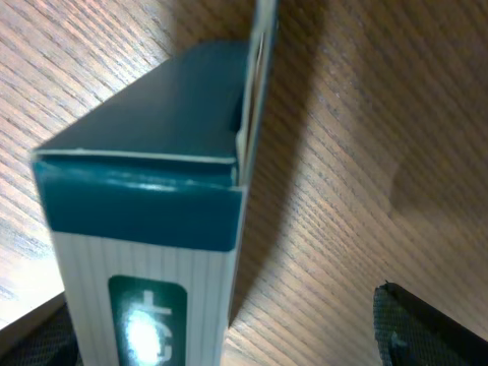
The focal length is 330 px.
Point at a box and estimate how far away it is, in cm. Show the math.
Pixel: (143, 171)
Opposite edges: (33, 159), (248, 193)
Apparent span = √((248 − 33)² + (193 − 159)²) = 218 px
Physical span ≈ 2.0 cm
Distance = focal length × physical span / apparent span = 330 × 2.0 / 218 = 3.0 cm
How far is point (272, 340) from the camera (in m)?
0.164
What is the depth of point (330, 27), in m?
0.094
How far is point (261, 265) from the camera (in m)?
0.140
